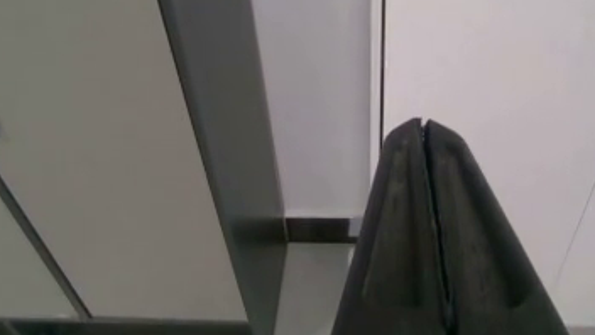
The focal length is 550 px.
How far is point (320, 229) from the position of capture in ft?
3.710

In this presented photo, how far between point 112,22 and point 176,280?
404 millimetres

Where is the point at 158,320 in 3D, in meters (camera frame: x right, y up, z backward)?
(-0.210, -0.234, -0.893)

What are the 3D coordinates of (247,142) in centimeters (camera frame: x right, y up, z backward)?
(-6.7, 3.4, -78.8)

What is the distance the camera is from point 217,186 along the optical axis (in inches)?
25.80

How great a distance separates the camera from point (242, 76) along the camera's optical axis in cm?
75.5

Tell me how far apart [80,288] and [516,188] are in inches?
24.34

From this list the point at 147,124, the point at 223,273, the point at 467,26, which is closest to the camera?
the point at 467,26

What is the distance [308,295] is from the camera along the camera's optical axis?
106.4cm

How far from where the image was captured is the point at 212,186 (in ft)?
2.148

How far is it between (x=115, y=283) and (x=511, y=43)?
0.626 metres

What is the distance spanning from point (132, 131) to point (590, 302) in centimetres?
65.4

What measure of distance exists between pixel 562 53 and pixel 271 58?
479 millimetres

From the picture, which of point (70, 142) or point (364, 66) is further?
point (364, 66)

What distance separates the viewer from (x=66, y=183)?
68.0 cm

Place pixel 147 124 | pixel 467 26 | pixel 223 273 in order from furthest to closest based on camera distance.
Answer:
pixel 223 273 > pixel 147 124 > pixel 467 26

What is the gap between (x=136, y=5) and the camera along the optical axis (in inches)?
19.58

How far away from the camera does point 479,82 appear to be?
0.511 meters

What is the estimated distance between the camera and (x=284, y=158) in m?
1.011

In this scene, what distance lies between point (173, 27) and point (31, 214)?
0.355 m

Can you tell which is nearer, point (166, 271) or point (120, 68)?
point (120, 68)

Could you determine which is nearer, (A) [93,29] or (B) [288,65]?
(A) [93,29]

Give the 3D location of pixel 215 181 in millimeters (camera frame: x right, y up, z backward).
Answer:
(-91, -16, -648)
